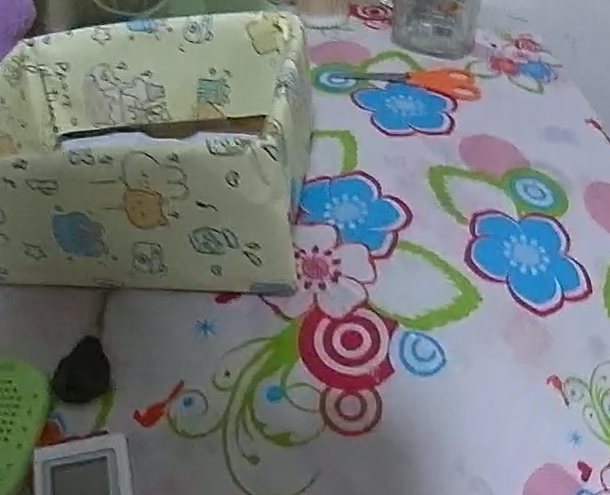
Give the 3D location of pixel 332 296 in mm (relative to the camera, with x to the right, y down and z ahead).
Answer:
(15, 27, 310)

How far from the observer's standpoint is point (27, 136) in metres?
0.36

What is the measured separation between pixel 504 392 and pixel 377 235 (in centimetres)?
12.1

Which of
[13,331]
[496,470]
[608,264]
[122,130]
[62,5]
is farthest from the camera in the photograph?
[62,5]

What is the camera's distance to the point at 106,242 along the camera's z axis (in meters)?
0.28

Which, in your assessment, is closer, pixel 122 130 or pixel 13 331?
pixel 13 331

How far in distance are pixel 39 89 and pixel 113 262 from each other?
171 mm

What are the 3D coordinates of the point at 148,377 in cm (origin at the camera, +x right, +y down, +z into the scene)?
(-7.8, 6.4, 27.3)

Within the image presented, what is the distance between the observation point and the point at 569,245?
340 millimetres

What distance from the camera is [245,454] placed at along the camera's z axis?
0.24m

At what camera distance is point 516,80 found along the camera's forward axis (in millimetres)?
494

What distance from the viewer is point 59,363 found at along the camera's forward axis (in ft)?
0.90

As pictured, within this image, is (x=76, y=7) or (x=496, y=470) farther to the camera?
(x=76, y=7)

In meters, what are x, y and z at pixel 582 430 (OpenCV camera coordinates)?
(0.139, 0.084, 0.249)

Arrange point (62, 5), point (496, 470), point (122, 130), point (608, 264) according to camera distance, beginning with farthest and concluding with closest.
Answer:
point (62, 5) > point (122, 130) > point (608, 264) > point (496, 470)

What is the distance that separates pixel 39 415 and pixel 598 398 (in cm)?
28.3

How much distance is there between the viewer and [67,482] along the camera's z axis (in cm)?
21.3

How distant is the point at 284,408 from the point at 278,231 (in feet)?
0.27

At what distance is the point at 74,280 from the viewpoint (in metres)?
0.30

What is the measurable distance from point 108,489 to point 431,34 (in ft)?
1.50

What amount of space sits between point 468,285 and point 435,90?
0.22m

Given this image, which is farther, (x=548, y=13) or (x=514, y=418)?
(x=548, y=13)

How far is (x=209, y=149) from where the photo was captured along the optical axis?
240mm
